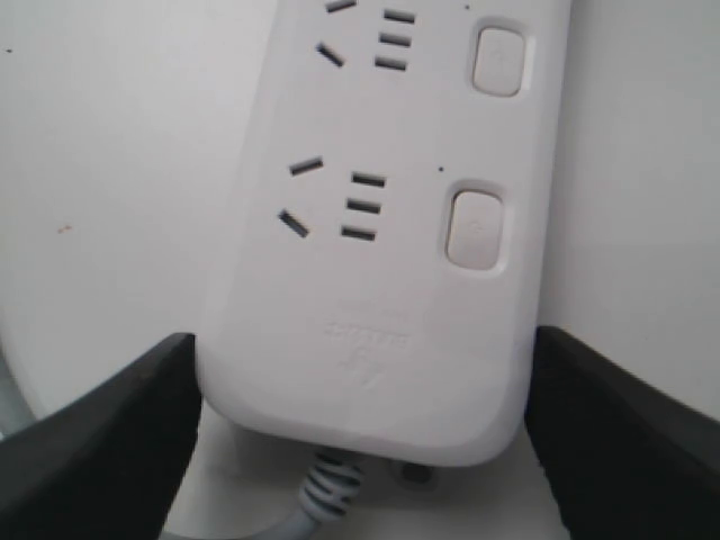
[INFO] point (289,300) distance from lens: 11.0 centimeters.
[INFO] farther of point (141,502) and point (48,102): Point (48,102).
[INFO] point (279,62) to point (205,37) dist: 5.3 centimeters.
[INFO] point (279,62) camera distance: 12.4 centimeters.
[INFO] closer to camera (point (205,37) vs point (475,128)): Point (475,128).
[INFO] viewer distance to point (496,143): 12.1 centimeters.
